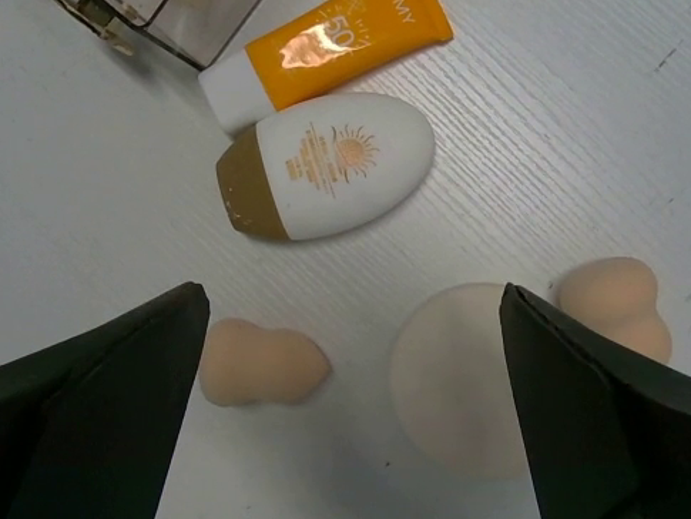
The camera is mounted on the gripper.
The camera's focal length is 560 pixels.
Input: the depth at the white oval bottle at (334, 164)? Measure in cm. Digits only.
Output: 24.4
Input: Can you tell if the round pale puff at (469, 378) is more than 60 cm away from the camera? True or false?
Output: False
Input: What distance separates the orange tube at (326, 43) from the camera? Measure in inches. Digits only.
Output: 9.8
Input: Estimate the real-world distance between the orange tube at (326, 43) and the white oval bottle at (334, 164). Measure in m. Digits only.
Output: 0.057
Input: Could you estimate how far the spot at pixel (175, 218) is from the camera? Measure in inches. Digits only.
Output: 11.2
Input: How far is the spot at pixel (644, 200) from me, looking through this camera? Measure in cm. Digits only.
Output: 24.2
